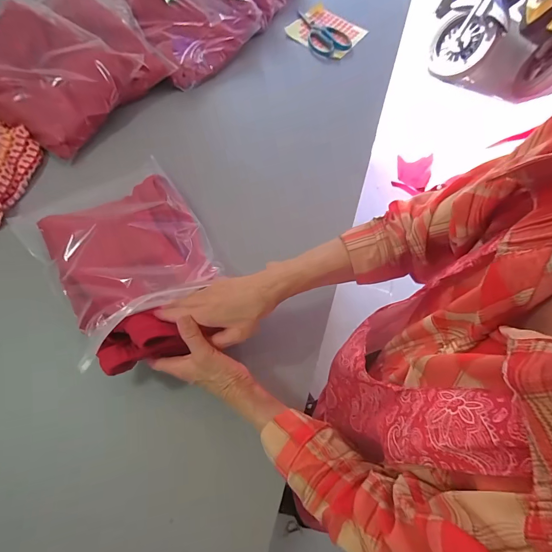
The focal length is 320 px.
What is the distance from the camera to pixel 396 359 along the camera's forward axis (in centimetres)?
31.0

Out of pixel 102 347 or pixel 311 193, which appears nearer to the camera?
pixel 102 347

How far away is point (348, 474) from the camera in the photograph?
287mm

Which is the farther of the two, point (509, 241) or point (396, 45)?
point (396, 45)

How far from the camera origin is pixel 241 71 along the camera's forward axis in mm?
710

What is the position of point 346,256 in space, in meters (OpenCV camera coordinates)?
(0.077, -0.021, 0.362)

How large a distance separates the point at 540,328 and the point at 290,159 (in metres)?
0.585

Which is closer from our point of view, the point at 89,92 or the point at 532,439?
the point at 532,439

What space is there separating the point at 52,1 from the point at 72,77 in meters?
0.214

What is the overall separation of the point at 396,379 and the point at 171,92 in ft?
2.185

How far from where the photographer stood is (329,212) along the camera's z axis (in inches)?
30.05

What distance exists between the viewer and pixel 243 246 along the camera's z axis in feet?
2.543

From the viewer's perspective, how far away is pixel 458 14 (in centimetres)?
198.4

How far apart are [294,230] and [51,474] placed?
0.676 meters

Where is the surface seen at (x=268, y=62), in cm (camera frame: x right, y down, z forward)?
(-2.0, -48.5, 74.3)

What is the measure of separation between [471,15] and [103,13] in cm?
214.2

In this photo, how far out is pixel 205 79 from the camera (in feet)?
2.210

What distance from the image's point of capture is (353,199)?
755 mm

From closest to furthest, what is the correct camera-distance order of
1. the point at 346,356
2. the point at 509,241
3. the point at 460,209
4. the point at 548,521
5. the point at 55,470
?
the point at 548,521, the point at 509,241, the point at 460,209, the point at 346,356, the point at 55,470

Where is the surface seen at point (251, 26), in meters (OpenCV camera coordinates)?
(-0.057, -0.545, 0.713)

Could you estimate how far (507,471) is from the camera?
0.154 m

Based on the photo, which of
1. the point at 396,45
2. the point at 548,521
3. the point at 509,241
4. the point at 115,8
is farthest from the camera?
the point at 396,45

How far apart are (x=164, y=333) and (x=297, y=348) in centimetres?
20.3
